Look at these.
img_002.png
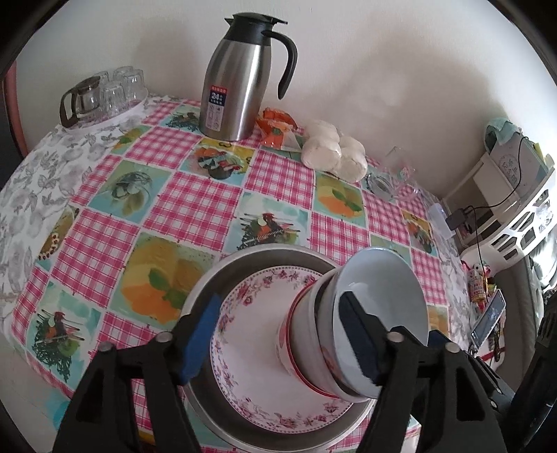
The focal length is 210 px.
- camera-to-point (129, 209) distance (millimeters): 260
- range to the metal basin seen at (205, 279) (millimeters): 189
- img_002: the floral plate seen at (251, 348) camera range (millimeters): 191
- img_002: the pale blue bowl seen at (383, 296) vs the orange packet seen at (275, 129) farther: orange packet
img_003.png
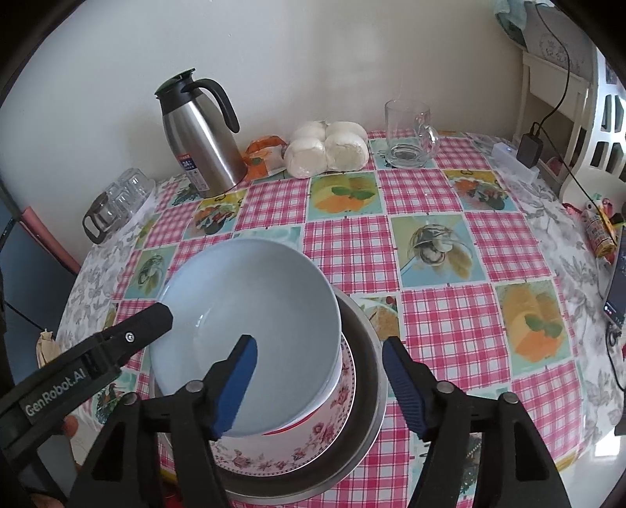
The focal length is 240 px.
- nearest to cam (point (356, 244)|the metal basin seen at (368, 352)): metal basin seen at (368, 352)
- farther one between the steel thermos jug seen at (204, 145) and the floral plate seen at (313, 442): steel thermos jug
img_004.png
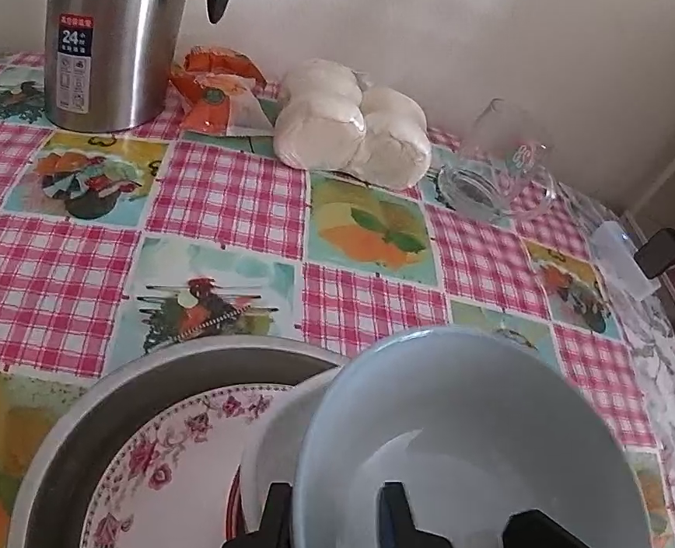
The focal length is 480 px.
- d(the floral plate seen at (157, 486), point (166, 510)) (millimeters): 11
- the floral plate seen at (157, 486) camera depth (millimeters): 184
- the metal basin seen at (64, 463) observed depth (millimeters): 157
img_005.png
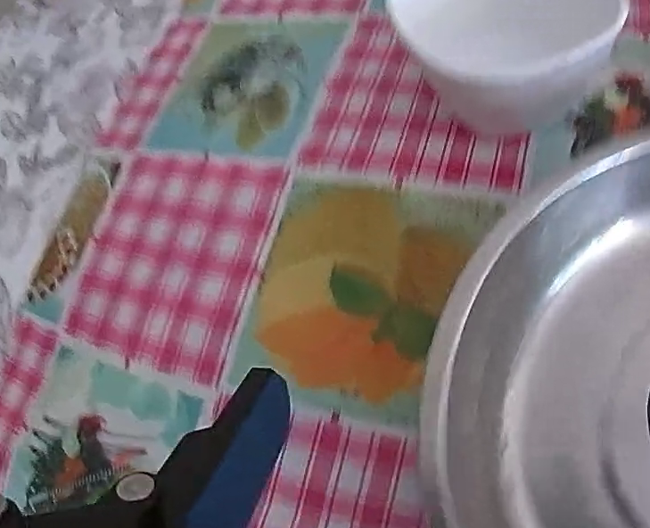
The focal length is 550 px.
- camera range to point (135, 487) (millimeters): 80
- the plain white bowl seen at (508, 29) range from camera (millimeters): 289
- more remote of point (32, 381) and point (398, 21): point (32, 381)
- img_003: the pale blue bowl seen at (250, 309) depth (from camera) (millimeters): 145
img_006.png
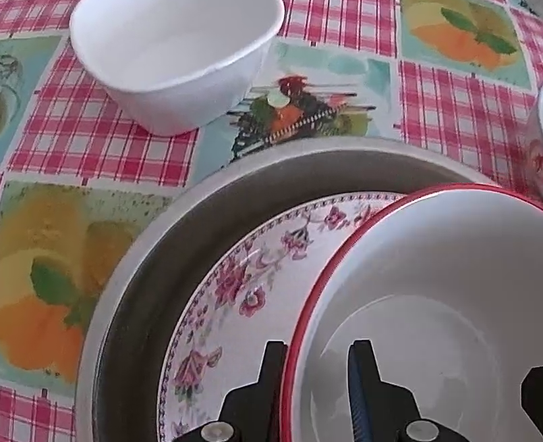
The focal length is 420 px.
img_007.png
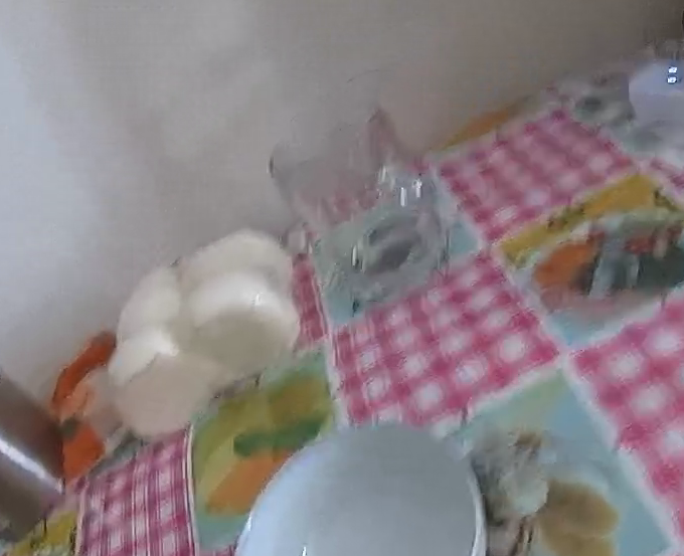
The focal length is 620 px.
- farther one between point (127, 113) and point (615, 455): point (127, 113)
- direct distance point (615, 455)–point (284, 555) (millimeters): 156
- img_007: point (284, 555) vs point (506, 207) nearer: point (284, 555)
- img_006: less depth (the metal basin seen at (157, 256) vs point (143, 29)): metal basin seen at (157, 256)
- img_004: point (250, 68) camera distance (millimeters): 476
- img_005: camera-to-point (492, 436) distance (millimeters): 164
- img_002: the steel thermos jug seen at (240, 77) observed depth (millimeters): 293
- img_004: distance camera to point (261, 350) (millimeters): 232
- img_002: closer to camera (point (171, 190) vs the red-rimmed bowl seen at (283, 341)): red-rimmed bowl seen at (283, 341)
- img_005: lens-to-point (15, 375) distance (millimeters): 304
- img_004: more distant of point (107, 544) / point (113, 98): point (113, 98)
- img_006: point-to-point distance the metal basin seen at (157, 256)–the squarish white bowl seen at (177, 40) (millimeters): 179
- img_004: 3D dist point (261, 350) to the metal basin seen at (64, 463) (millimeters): 110
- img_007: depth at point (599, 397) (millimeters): 271
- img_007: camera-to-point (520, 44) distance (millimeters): 549
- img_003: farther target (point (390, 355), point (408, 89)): point (408, 89)
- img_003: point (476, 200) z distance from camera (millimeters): 310
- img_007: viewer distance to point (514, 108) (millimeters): 531
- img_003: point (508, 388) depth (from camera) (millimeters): 174
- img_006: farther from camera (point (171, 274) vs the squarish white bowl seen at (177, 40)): squarish white bowl seen at (177, 40)
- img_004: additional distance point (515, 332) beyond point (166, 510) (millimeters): 217
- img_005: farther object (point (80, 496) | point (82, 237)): point (82, 237)
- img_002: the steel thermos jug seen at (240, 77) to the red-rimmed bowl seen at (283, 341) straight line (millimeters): 397
